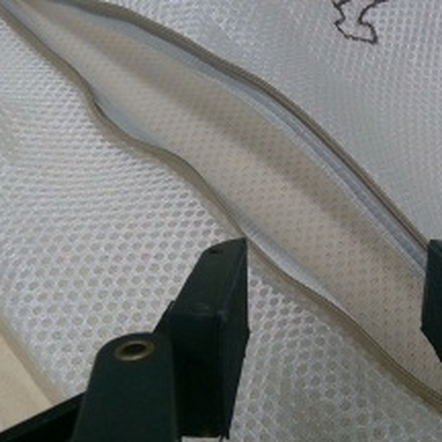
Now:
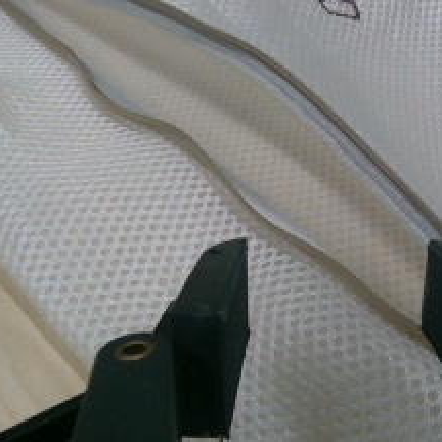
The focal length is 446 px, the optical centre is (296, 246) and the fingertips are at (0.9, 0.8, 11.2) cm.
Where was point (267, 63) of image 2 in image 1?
[273, 95]
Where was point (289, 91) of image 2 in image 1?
[295, 124]
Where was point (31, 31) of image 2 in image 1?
[37, 49]
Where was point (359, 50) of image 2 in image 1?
[375, 76]
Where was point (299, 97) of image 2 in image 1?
[305, 130]
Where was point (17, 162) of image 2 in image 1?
[14, 192]
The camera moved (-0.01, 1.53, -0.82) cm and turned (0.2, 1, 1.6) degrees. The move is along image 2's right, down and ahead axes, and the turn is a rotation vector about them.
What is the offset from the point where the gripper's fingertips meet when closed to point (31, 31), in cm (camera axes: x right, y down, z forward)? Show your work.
Match in image 1: (37, 49)
Lens distortion: small
With the camera's turn undone = (37, 49) rotated by (-0.2, -1, -1.6) degrees = (21, 56)
Parallax in y = 56 − 31 = 25 px
Pixels from centre = 56 − 246 = -190 px
Depth = (focal length × move down − pixels from centre × move ahead) / parallax = (446 × 1.53 − (-190) × (-0.82)) / 25 = (682.38 − 155.8) / 25 = 526.58 / 25 = 21.1 cm
Right of the camera ≈ -12.7 cm
Down from the camera ≈ -10.3 cm
From the fingertips = (right, down, depth) − fingertips = (-12.7, -10.3, 21.1) − (0.9, 0.8, 11.2) = (-13.6, -11.1, 9.9) cm
Is that point where the fingertips would close? no
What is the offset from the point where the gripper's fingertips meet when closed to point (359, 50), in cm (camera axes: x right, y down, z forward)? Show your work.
Match in image 1: (375, 76)
Lens distortion: small
With the camera's turn undone = (375, 76) rotated by (-0.2, -1, -1.6) degrees = (362, 76)
Parallax in y = 76 − 50 = 26 px
Pixels from centre = 76 − 246 = -170 px
Depth = (focal length × move down − pixels from centre × move ahead) / parallax = (446 × 1.53 − (-170) × (-0.82)) / 26 = (682.38 − 139.4) / 26 = 542.98 / 26 = 20.9 cm
Right of the camera = (x − centre x) × depth / focal length = (359 − 296) × 20.9 / 446 = 3.0 cm
Down from the camera = (y − centre y) × depth / focal length = (50 − 246) × 20.9 / 446 = -9.2 cm
From the fingertips = (right, down, depth) − fingertips = (3.0, -9.2, 20.9) − (0.9, 0.8, 11.2) = (2.1, -10.0, 9.7) cm
Is that point where the fingertips would close? no
